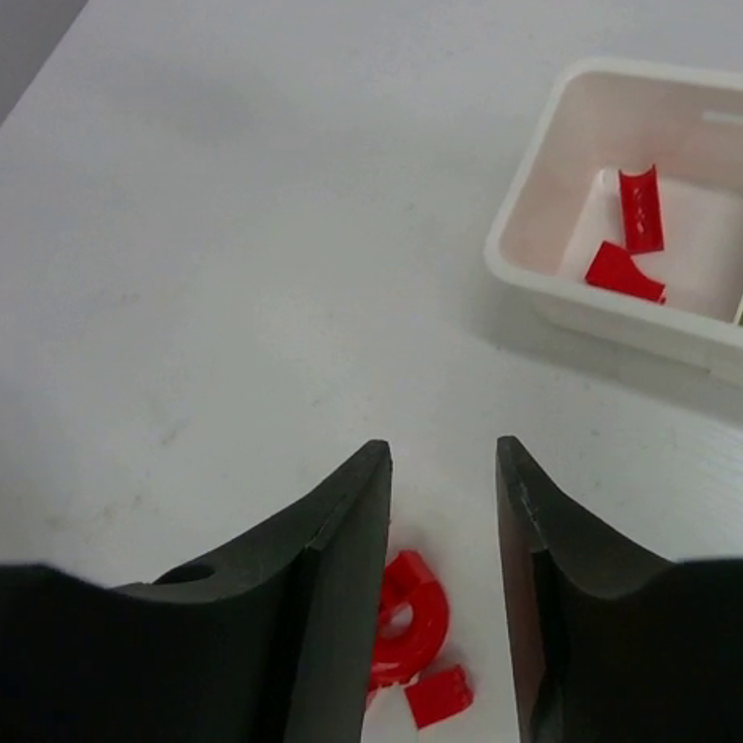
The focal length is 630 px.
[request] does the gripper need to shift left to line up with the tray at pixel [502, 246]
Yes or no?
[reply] No.
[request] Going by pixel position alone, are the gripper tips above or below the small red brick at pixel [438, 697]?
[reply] Above.
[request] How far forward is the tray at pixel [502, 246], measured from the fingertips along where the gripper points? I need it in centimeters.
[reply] About 10.2 cm.
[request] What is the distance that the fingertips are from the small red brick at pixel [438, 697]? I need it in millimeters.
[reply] About 138 mm.
